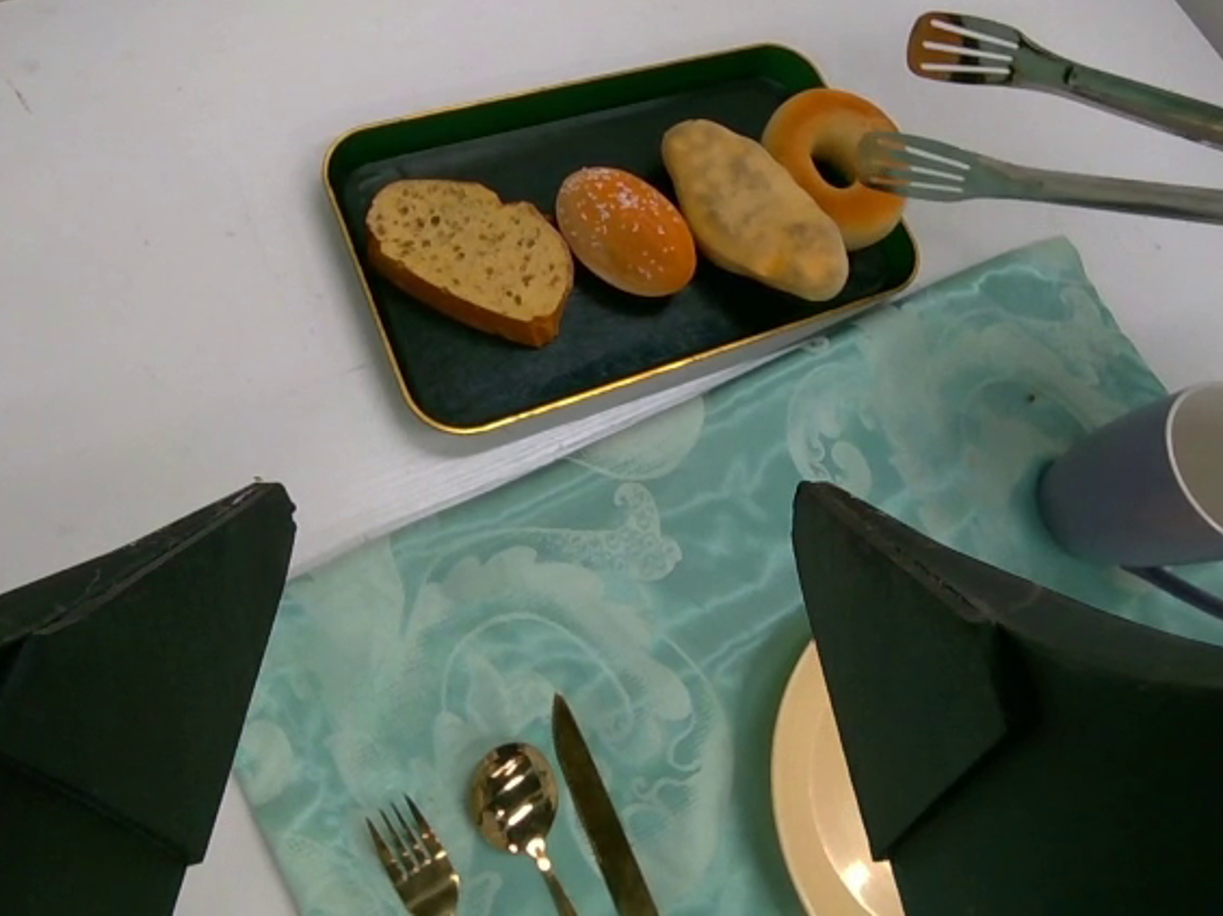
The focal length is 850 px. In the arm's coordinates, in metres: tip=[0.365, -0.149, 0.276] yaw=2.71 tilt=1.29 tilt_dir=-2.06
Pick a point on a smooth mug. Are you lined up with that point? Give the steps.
Smooth mug: at (1152, 492)
Spot straight below the gripper: (452, 659)
Error right in the image ≈ 0.320 m
Error up in the image ≈ 0.070 m
Image right, in the arm's axes = (cos(yaw), sin(yaw)) = (cos(2.71), sin(2.71)) = (-0.908, 0.418)
Image up, in the arm's axes = (-sin(yaw), cos(yaw)) = (-0.418, -0.908)
Move = error right * image right + error up * image up = 0.320 * (-0.908, 0.418) + 0.070 * (-0.418, -0.908) = (-0.320, 0.070) m
New position = tip + move = (0.365, -0.149) + (-0.320, 0.070) = (0.045, -0.079) m
Distance to move = sqrt((-0.320)^2 + 0.070^2) = 0.328 m
Lined up (within 0.02 m)? 0.328 >= 0.02, so no
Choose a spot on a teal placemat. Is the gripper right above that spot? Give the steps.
Teal placemat: at (622, 579)
Spot straight below the gripper: (452, 659)
Error right in the image ≈ 0.081 m
Error up in the image ≈ 0.039 m
Image right, in the arm's axes = (cos(yaw), sin(yaw)) = (cos(2.71), sin(2.71)) = (-0.908, 0.418)
Image up, in the arm's axes = (-sin(yaw), cos(yaw)) = (-0.418, -0.908)
Move = error right * image right + error up * image up = 0.081 * (-0.908, 0.418) + 0.039 * (-0.418, -0.908) = (-0.090, -0.002) m
New position = tip + move = (0.365, -0.149) + (-0.090, -0.002) = (0.275, -0.151) m
Distance to move = sqrt((-0.090)^2 + (-0.002)^2) = 0.090 m
Lined up (within 0.02 m)? 0.090 >= 0.02, so no
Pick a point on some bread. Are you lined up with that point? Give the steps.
Bread: at (483, 260)
Spot straight below the gripper: (452, 659)
Error right in the image ≈ 0.006 m
Error up in the image ≈ 0.193 m
Image right, in the arm's axes = (cos(yaw), sin(yaw)) = (cos(2.71), sin(2.71)) = (-0.908, 0.418)
Image up, in the arm's axes = (-sin(yaw), cos(yaw)) = (-0.418, -0.908)
Move = error right * image right + error up * image up = 0.006 * (-0.908, 0.418) + 0.193 * (-0.418, -0.908) = (-0.086, -0.173) m
New position = tip + move = (0.365, -0.149) + (-0.086, -0.173) = (0.279, -0.322) m
Distance to move = sqrt((-0.086)^2 + (-0.173)^2) = 0.193 m
Lined up (within 0.02 m)? 0.193 >= 0.02, so no
